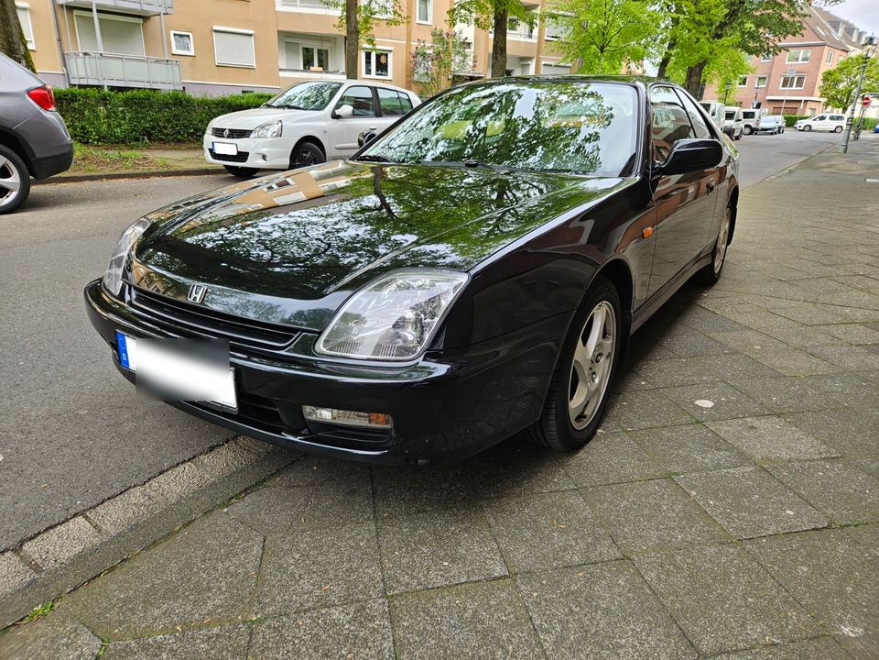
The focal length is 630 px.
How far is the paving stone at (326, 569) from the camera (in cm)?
187.1
